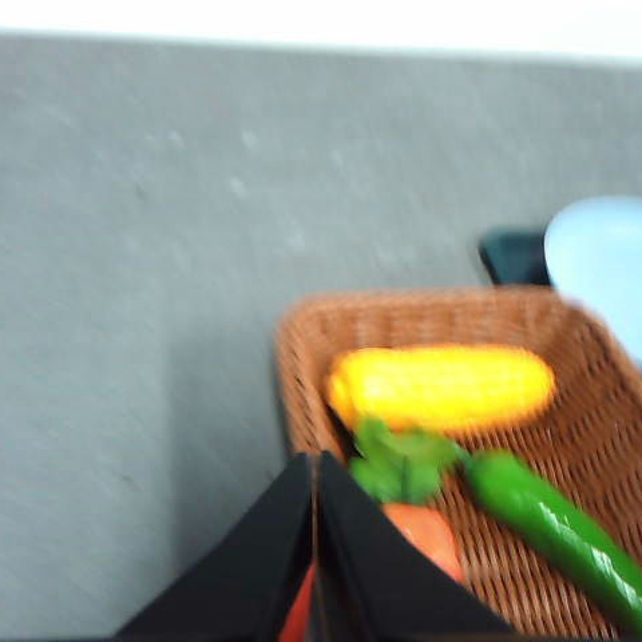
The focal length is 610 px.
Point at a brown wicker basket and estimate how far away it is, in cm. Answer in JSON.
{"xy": [609, 442], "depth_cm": 33.6}
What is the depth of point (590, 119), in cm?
69.7
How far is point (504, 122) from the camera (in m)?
0.667
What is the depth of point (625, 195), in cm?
59.4
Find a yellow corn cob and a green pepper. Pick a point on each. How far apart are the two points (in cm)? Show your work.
Yellow corn cob: at (446, 388), depth: about 32.0 cm
Green pepper: at (508, 488), depth: about 30.1 cm
Offset across the image: about 5.4 cm
Depth offset = 32.0 - 30.1 = 1.9 cm
Total distance = sqrt(offset across the image^2 + depth offset^2) = sqrt(5.4^2 + 1.9^2) = 5.7 cm
